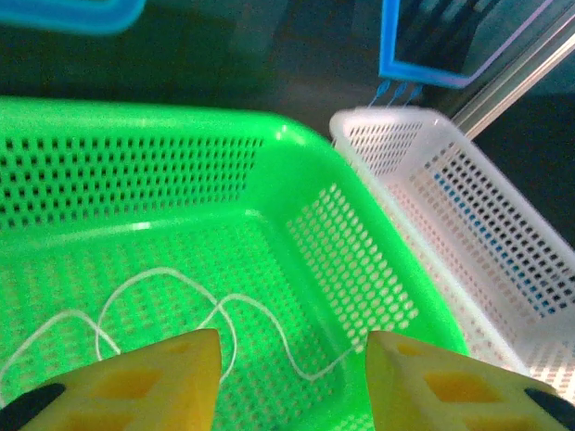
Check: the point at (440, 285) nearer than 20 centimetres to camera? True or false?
False
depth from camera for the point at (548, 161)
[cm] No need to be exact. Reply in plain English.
The distance from the camera to the point at (548, 161) is 54 centimetres.
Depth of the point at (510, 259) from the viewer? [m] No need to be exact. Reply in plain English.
Relative to the camera, the point at (510, 259) sits at a depth of 0.47 metres.
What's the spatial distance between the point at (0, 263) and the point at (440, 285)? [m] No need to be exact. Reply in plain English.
The point at (440, 285) lies at a distance from the point at (0, 263) of about 0.31 metres.
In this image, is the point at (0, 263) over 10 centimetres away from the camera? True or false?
True
